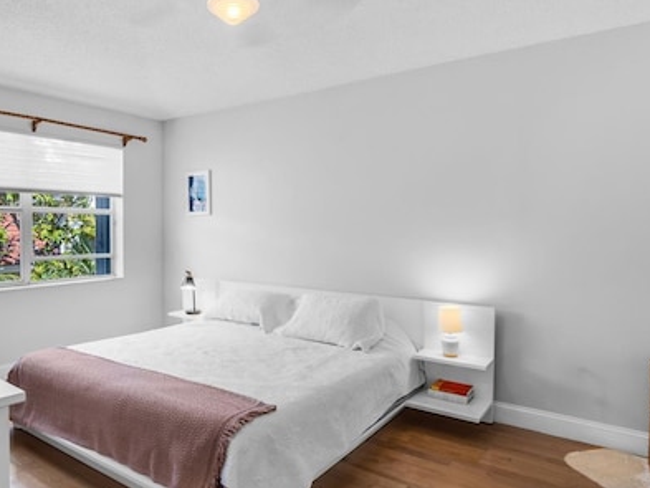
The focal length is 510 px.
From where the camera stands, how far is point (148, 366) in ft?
9.45

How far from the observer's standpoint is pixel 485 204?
3.60 metres

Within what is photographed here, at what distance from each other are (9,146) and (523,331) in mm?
4071

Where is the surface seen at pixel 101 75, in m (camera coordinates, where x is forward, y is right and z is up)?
(3.55, -1.68, 1.27)

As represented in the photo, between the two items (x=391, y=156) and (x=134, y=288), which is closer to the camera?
(x=391, y=156)

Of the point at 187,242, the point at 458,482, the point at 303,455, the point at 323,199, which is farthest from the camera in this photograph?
the point at 187,242

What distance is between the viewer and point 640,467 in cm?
305

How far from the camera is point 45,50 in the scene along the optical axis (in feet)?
9.85

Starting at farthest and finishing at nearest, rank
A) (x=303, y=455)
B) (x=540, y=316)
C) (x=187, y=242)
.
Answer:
(x=187, y=242) > (x=540, y=316) > (x=303, y=455)

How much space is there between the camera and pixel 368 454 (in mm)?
3091

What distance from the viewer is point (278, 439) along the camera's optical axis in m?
2.26

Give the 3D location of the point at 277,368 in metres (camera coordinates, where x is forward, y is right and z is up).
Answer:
(3.02, -0.30, -0.72)

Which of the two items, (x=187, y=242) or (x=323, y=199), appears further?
(x=187, y=242)

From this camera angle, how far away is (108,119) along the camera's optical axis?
180 inches

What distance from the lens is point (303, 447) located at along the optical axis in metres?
2.39

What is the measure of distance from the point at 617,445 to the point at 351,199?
2269 mm

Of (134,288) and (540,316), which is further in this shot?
(134,288)

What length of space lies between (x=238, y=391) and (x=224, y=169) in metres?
2.72

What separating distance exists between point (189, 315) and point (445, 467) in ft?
8.37

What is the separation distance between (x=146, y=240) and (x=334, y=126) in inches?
91.1

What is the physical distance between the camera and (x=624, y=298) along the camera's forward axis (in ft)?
10.7

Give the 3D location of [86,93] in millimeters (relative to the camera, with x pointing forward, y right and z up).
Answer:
(4009, -2024, 1277)

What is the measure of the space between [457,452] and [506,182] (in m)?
1.71
